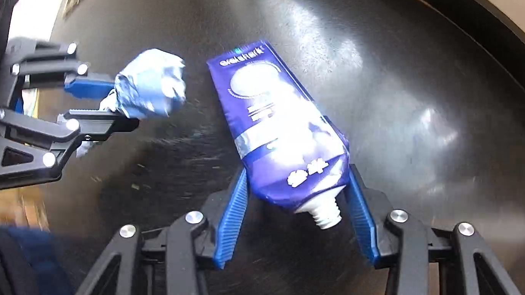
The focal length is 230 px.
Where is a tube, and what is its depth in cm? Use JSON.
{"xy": [276, 120], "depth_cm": 12.0}
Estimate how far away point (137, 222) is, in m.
0.140
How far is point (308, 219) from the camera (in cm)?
13.5
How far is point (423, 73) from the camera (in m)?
0.167
